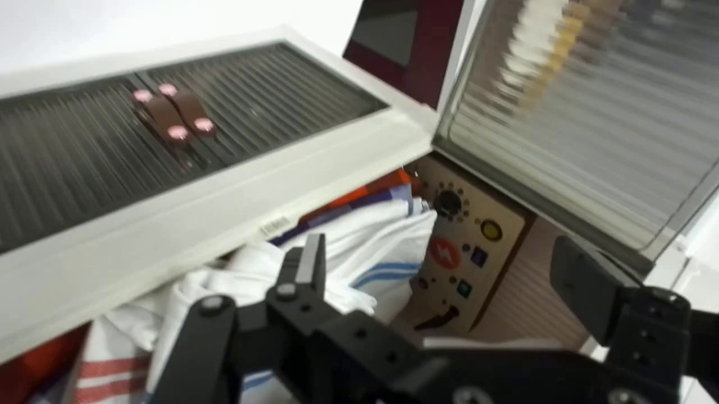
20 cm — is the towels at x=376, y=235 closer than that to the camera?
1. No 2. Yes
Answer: 1.
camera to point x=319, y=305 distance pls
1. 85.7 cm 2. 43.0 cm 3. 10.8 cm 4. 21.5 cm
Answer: 3.
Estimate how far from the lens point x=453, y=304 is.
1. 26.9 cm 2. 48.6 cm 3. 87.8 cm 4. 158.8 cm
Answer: 2.
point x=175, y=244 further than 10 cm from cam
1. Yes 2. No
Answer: 1.
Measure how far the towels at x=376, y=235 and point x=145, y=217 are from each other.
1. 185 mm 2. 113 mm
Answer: 1.
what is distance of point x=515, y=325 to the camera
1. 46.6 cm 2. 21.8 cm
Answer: 1.
